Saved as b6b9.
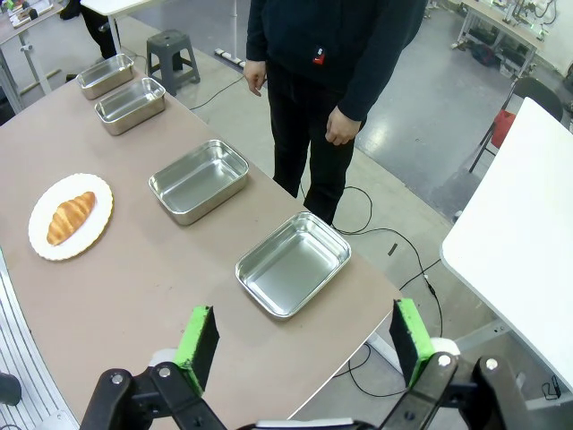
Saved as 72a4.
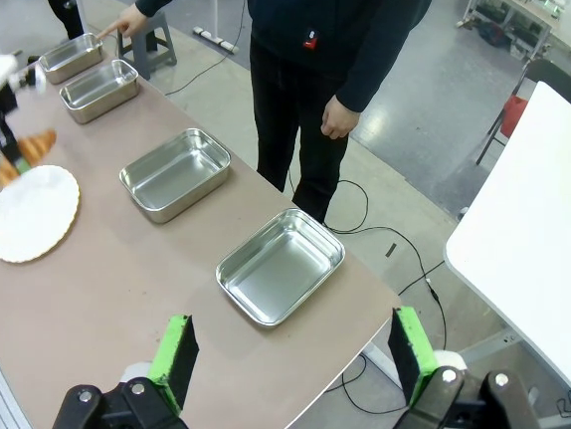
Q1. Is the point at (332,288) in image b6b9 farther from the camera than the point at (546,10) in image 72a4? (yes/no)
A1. no

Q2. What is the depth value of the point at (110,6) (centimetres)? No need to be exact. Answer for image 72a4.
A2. 286cm

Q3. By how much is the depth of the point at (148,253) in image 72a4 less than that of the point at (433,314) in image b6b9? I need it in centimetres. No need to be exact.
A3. 88cm

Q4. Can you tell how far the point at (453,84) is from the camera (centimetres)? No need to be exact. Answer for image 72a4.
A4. 258cm

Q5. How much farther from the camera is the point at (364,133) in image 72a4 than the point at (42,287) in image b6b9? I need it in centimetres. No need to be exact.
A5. 160cm

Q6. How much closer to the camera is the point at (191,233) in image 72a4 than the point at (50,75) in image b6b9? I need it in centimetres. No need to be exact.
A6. 166cm

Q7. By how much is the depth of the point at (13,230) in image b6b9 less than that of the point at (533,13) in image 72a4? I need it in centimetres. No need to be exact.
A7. 149cm

